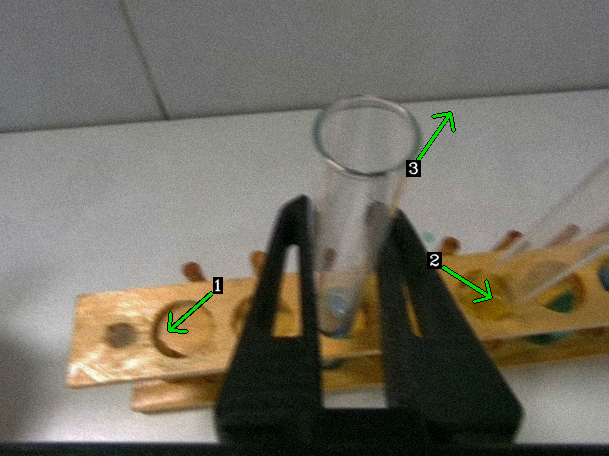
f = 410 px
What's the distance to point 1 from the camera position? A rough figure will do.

approx. 0.16 metres

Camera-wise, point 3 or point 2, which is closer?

point 2

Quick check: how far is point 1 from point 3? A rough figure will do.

approx. 0.29 metres

